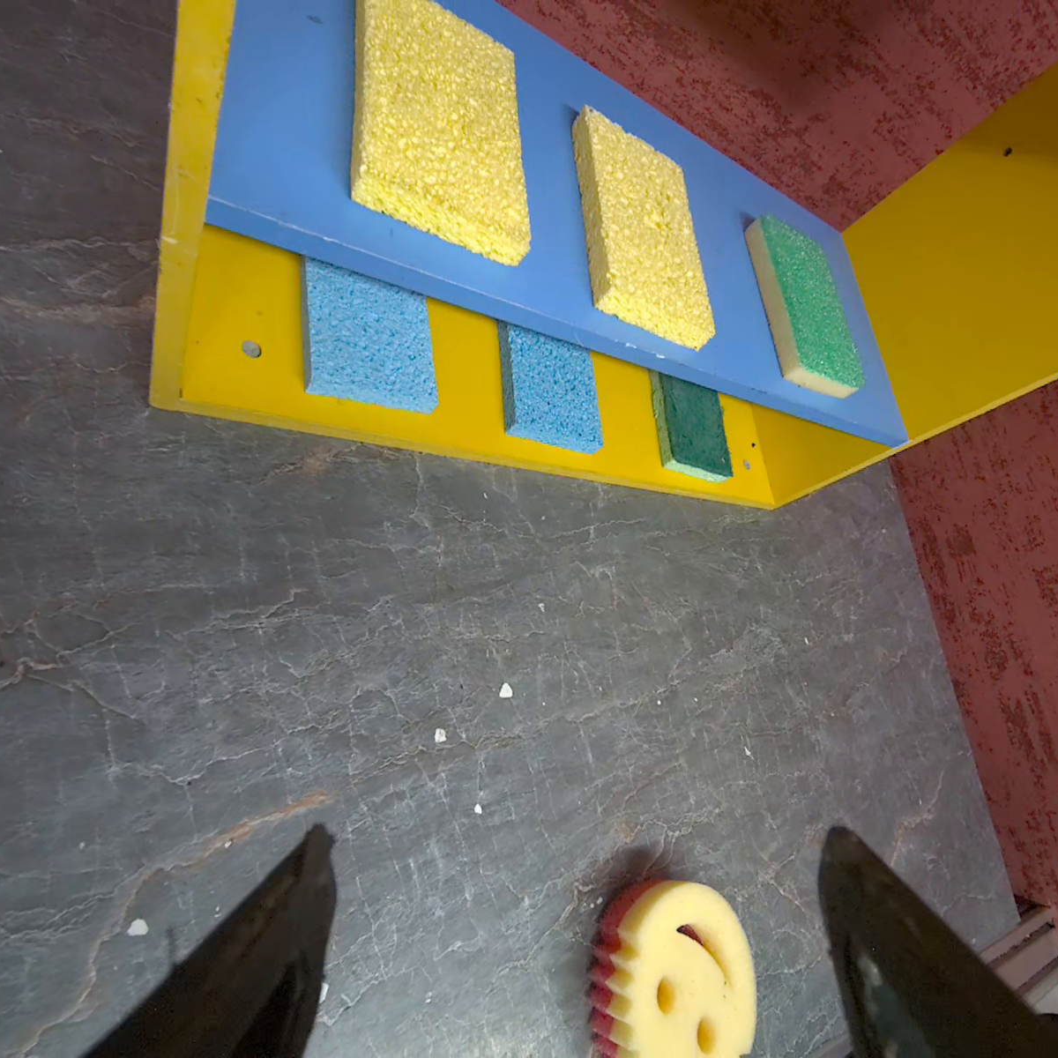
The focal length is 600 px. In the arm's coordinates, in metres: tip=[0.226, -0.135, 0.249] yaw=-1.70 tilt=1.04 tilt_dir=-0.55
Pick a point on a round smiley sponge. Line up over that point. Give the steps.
Round smiley sponge: at (674, 964)
Spot straight below the gripper: (267, 847)
Offset right in the picture ≈ 0.212 m
Offset up in the picture ≈ -0.057 m
Picture right, in the arm's axes = (cos(yaw), sin(yaw)) = (cos(-1.70), sin(-1.70)) = (-0.129, -0.992)
Picture up, in the arm's axes = (-sin(yaw), cos(yaw)) = (0.992, -0.129)
Move = offset right * picture right + offset up * picture up = 0.212 * (-0.129, -0.992) + (-0.057) * (0.992, -0.129) = (-0.084, -0.203) m
New position = tip + move = (0.226, -0.135) + (-0.084, -0.203) = (0.142, -0.338) m
Length of the move = sqrt((-0.084)^2 + (-0.203)^2) = 0.220 m
Lined up before the move (within 0.02 m)? 0.220 >= 0.02, so no
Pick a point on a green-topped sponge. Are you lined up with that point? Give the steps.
Green-topped sponge: at (792, 266)
Spot straight below the gripper: (267, 847)
Offset right in the picture ≈ 0.236 m
Offset up in the picture ≈ 0.334 m
Picture right, in the arm's axes = (cos(yaw), sin(yaw)) = (cos(-1.70), sin(-1.70)) = (-0.129, -0.992)
Picture up, in the arm's axes = (-sin(yaw), cos(yaw)) = (0.992, -0.129)
Move = offset right * picture right + offset up * picture up = 0.236 * (-0.129, -0.992) + 0.334 * (0.992, -0.129) = (0.301, -0.277) m
New position = tip + move = (0.226, -0.135) + (0.301, -0.277) = (0.527, -0.412) m
Length of the move = sqrt(0.301^2 + (-0.277)^2) = 0.409 m
Lined up (within 0.02 m)? 0.409 >= 0.02, so no
